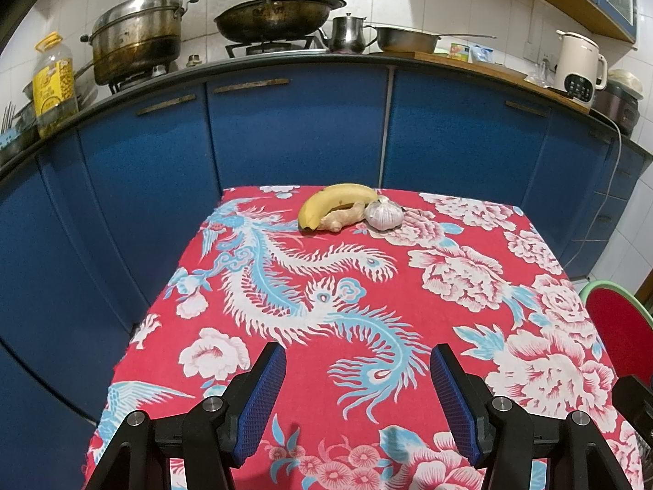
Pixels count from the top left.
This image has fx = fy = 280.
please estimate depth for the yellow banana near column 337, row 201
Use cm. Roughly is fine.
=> 42 cm
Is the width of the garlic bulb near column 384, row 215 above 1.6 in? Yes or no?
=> Yes
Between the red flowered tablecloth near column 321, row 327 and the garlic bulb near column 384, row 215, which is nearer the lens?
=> The red flowered tablecloth
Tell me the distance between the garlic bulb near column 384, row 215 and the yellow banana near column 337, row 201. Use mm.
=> 82 mm
